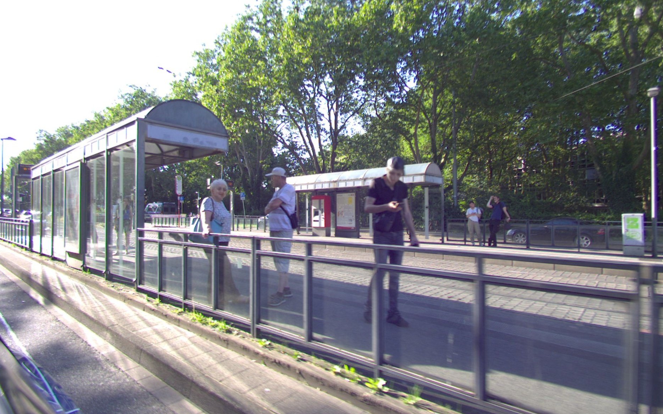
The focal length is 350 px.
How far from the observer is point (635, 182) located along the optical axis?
864 inches

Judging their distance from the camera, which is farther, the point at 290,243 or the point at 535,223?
the point at 535,223

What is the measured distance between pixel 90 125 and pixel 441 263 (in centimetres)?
6661

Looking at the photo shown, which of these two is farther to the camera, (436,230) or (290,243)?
(436,230)

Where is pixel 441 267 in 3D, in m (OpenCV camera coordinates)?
(2.98, 1.59, 9.64)

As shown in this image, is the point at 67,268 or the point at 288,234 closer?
the point at 288,234

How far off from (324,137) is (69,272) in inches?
1567

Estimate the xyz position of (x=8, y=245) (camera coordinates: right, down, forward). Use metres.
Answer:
(-11.97, 1.38, 12.81)

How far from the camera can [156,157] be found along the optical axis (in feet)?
28.7

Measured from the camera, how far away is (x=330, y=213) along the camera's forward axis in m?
17.8

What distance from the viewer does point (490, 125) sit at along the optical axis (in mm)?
31936

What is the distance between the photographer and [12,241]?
12.4 metres

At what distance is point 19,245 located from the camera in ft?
38.7

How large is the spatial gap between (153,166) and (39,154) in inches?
3561

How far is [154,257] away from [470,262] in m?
8.78

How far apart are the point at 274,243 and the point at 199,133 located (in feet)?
9.01

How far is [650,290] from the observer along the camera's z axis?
695 centimetres

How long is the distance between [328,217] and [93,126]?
62300mm

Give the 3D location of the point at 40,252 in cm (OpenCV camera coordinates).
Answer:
(-823, 125, 981)

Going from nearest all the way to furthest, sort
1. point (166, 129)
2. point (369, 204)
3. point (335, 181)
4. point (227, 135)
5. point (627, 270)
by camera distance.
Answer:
point (369, 204), point (166, 129), point (227, 135), point (627, 270), point (335, 181)

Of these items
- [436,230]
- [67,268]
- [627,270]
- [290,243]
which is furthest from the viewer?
[436,230]

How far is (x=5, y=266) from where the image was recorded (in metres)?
9.07

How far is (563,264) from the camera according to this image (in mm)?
9200
